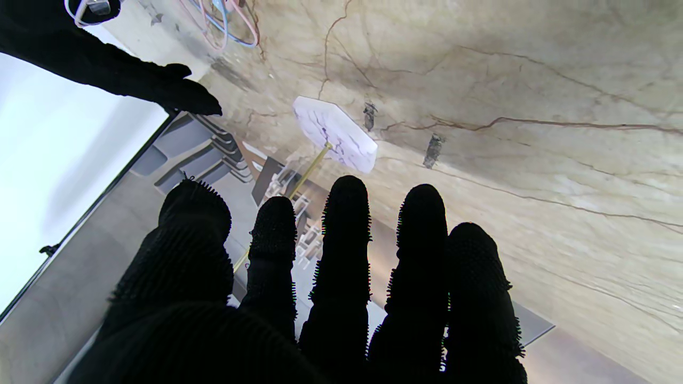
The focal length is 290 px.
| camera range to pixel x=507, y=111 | 13 cm |
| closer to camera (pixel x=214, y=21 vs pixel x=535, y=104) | pixel x=535, y=104 |
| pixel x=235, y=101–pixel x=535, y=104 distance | 43 cm |
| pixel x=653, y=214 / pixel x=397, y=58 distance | 14 cm |
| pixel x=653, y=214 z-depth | 13 cm |
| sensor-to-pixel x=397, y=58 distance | 15 cm |
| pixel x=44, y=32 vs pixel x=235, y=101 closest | pixel x=44, y=32 |
